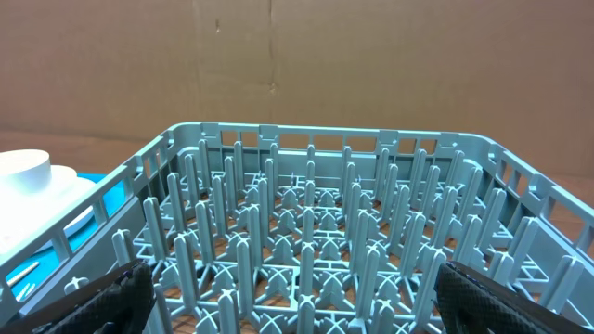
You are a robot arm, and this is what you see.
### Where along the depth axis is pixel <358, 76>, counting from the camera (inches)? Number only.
22.0

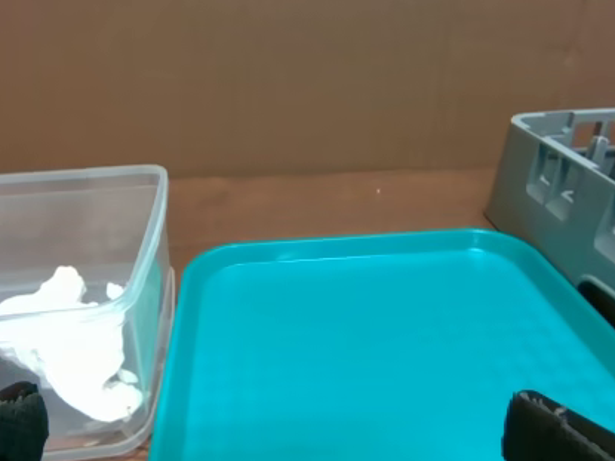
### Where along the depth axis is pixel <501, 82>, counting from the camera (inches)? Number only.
23.1

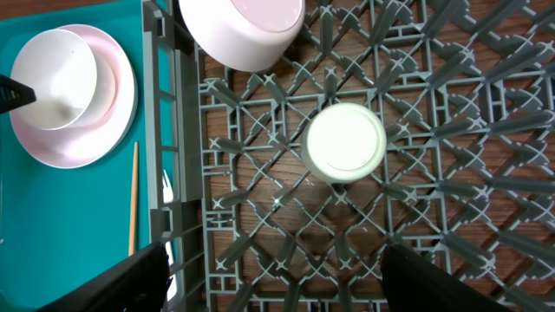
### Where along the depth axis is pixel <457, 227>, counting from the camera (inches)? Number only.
11.2

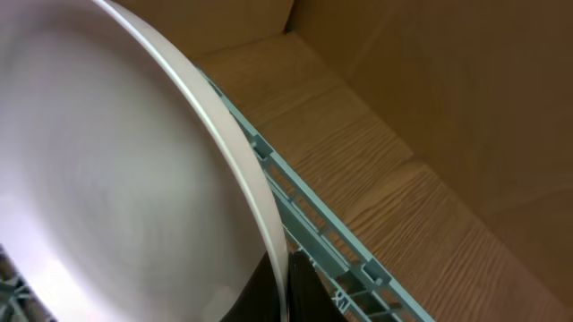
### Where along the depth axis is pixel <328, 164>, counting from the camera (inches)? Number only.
18.7

